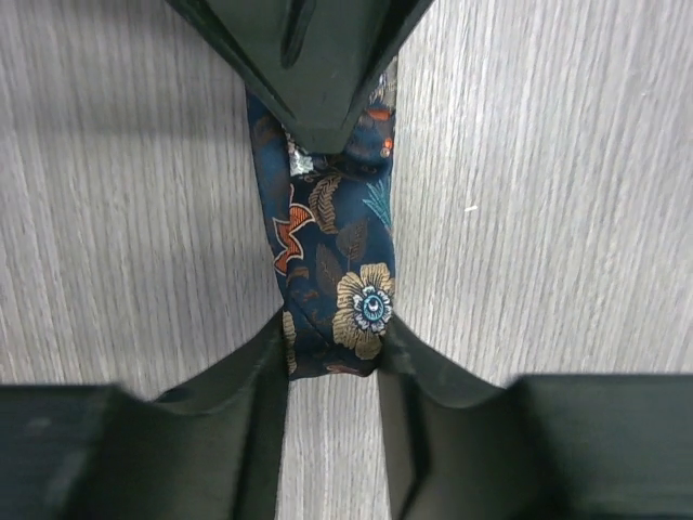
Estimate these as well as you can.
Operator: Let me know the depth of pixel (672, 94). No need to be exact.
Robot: 14 cm
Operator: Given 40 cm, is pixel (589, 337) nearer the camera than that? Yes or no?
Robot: Yes
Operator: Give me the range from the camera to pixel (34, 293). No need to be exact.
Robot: 16 cm
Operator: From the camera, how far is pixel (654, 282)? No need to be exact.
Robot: 17 cm
